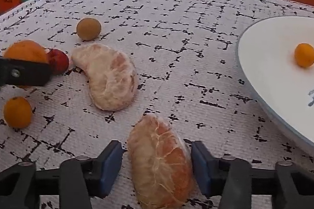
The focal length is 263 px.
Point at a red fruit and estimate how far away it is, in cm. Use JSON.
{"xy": [59, 60], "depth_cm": 23.1}
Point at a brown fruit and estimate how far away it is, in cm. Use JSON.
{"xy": [89, 29], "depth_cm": 27.4}
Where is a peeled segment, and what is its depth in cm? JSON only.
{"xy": [160, 165], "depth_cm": 11.9}
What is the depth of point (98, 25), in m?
0.278
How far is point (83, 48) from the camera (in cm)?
24.6
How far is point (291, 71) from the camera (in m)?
0.226
